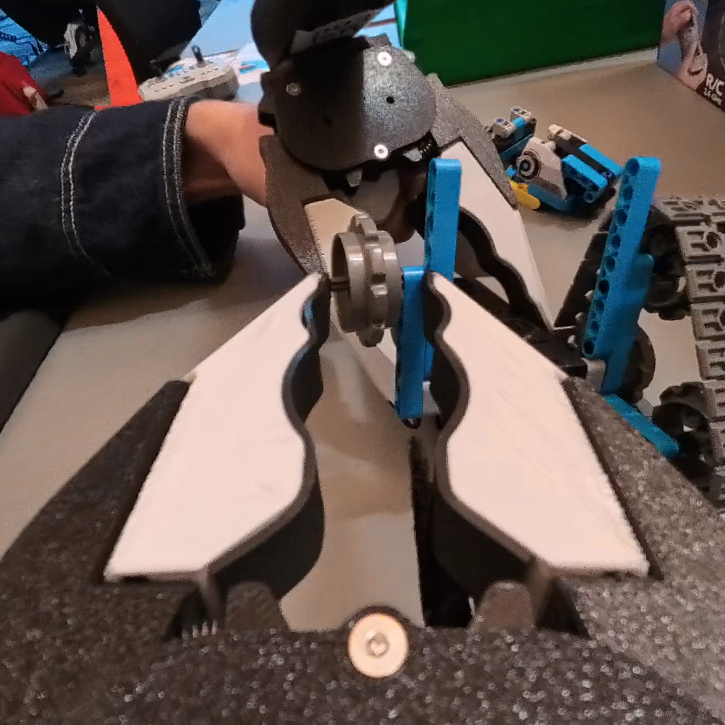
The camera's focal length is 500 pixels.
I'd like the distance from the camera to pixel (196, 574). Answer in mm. 66 millimeters
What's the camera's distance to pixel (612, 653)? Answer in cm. 5 centimeters
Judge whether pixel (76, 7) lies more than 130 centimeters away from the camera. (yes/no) Yes
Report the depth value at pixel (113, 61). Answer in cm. 224 centimeters
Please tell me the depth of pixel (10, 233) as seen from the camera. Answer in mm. 300 millimeters
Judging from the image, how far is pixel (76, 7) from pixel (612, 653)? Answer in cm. 386 centimeters
